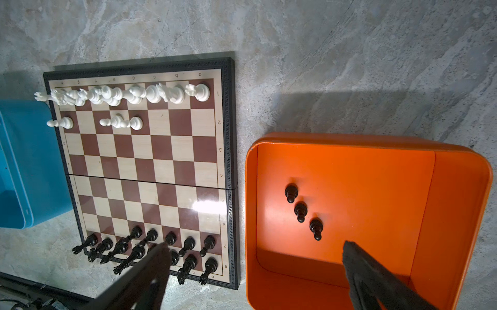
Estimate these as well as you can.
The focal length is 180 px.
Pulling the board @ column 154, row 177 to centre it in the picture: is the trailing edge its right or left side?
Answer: left
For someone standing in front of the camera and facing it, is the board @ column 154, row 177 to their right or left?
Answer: right
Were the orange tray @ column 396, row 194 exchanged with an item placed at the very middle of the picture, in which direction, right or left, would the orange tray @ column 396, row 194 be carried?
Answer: left
